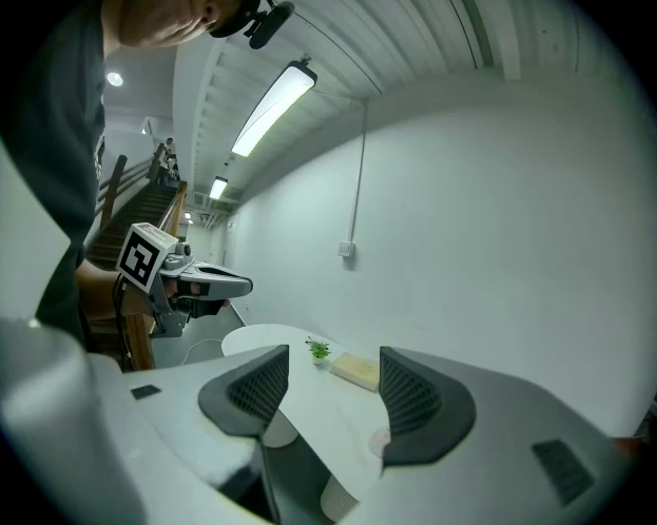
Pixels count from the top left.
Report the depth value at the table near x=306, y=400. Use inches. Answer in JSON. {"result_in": 18.2}
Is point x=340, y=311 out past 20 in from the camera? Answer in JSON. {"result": true}
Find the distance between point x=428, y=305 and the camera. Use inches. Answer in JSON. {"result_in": 24.1}
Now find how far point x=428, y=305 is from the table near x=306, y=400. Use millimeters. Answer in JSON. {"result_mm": 620}
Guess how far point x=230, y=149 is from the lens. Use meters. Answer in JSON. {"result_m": 1.749}
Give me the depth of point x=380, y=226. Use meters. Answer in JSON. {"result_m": 0.825}
